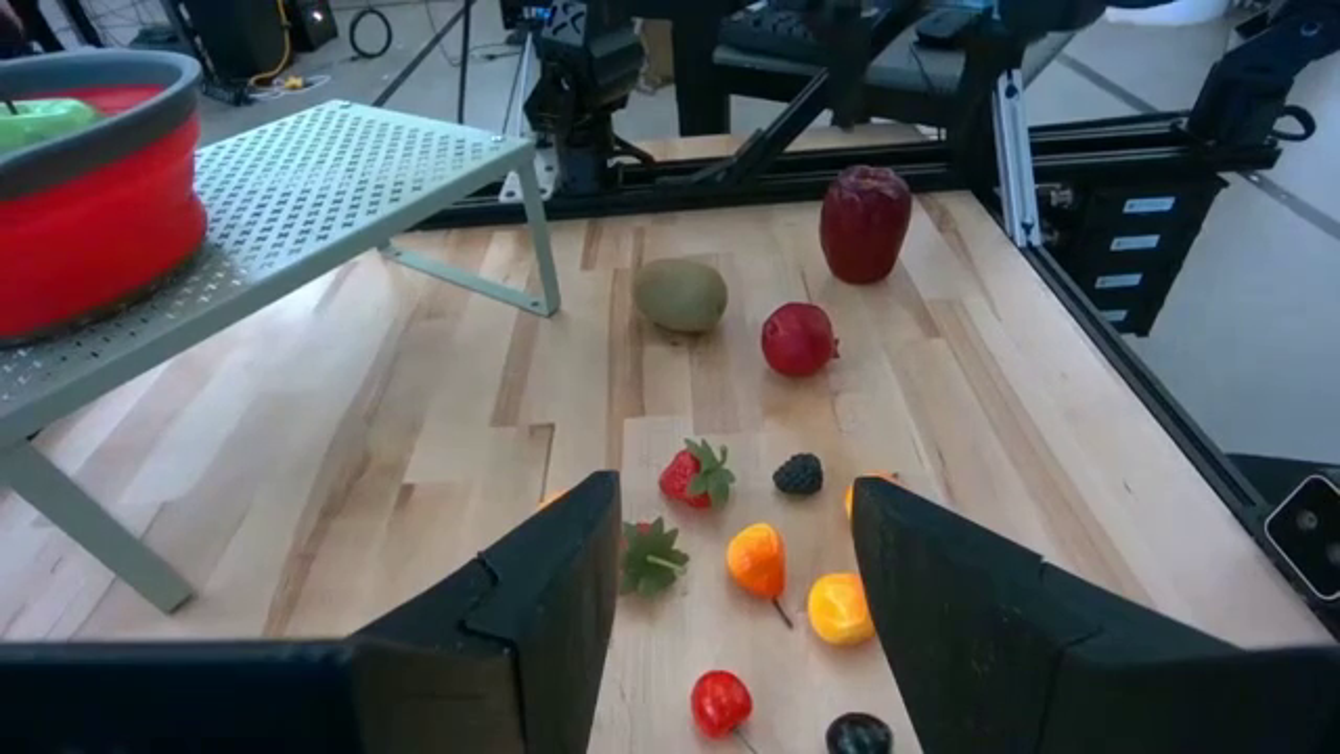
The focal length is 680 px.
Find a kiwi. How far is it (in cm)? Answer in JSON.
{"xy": [681, 296], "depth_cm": 47.0}
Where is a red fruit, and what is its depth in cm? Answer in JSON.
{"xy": [867, 200], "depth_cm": 48.2}
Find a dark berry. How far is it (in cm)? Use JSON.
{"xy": [798, 478], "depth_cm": 36.5}
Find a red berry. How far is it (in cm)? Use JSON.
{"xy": [719, 700], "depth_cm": 27.3}
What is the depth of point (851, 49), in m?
0.442
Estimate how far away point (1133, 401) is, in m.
0.410
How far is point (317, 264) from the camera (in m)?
0.344
